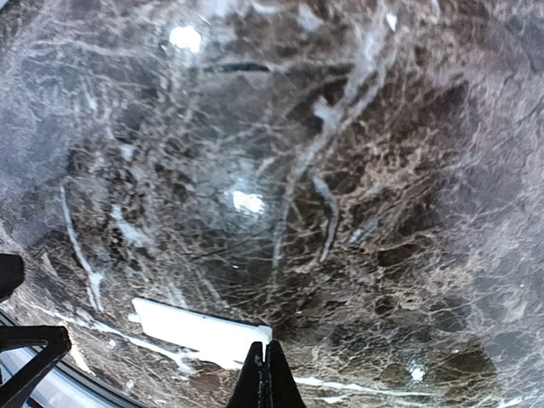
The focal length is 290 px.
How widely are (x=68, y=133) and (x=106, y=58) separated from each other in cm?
3.3

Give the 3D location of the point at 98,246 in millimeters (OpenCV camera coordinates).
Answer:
(-69, 17, 106)

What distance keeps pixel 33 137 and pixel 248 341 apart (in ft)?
0.401

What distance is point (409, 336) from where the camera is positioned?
87 millimetres

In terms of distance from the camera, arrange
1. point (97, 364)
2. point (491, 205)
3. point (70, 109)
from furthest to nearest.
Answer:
1. point (97, 364)
2. point (70, 109)
3. point (491, 205)

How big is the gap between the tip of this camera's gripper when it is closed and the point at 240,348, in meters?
0.019

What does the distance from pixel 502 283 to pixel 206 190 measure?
99 mm

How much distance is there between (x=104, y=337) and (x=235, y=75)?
0.517ft

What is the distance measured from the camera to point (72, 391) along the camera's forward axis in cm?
22.3

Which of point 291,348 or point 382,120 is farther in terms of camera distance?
point 291,348

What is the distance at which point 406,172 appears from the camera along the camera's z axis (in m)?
0.066

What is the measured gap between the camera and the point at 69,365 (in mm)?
195

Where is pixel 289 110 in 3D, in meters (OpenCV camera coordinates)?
(0.006, -0.023, 0.068)

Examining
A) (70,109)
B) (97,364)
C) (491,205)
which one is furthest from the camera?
(97,364)

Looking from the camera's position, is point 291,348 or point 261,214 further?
point 291,348

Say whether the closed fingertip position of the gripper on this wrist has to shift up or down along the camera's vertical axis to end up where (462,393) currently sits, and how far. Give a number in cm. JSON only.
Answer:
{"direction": "down", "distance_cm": 3.6}

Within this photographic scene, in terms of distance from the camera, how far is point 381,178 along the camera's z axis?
69mm

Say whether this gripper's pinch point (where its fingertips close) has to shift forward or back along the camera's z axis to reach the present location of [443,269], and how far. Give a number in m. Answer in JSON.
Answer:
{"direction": "back", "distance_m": 0.020}

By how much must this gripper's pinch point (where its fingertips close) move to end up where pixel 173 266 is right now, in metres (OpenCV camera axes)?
(-0.032, -0.030, 0.005)

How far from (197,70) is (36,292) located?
0.184 m

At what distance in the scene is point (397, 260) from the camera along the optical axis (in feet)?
0.251

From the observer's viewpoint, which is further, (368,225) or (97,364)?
(97,364)

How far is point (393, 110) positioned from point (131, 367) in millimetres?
189

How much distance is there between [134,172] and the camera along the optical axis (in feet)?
0.284

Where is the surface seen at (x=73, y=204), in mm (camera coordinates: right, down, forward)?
(-77, 0, 101)

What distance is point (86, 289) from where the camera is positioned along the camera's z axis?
12.4cm

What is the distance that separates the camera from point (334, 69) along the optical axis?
61mm
